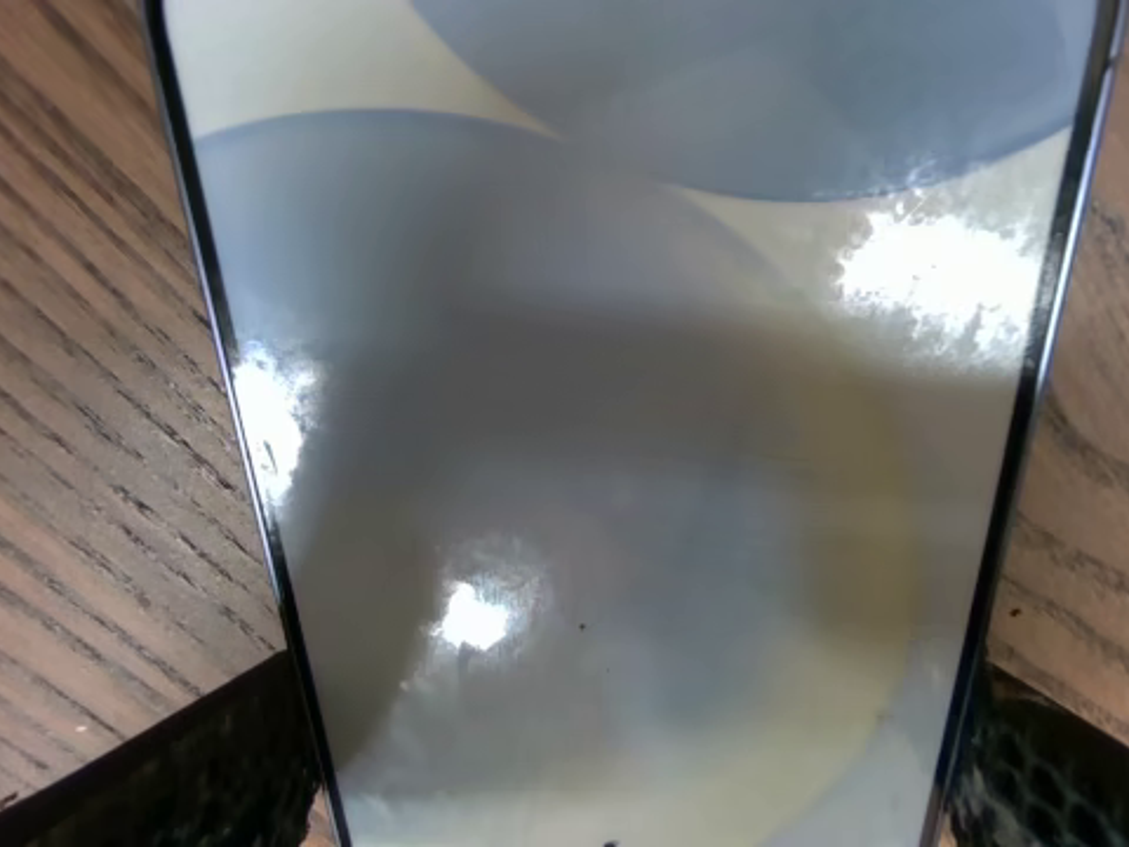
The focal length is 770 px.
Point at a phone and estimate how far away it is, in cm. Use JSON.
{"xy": [636, 245], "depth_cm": 6.5}
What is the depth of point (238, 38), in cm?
6.2
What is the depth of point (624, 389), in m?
0.070
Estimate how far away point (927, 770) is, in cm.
8.7
